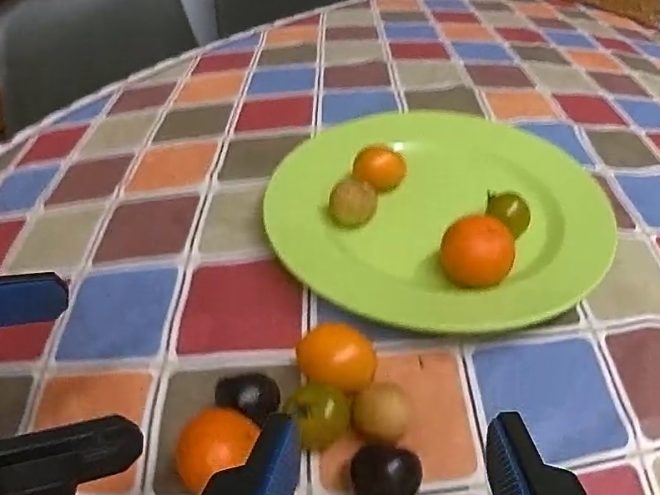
From the camera's view, relative to the green tomato @ (x=318, y=410), the small orange @ (x=476, y=244) is on the right.
Going from the small orange @ (x=476, y=244) to the green plate @ (x=383, y=270) in camera left/right, up/down and forward/back terms: 4.8cm left, 1.3cm down and 2.6cm forward.
For the green plate @ (x=383, y=270) versus the green tomato @ (x=318, y=410) in the camera frame, the vertical direction is up.
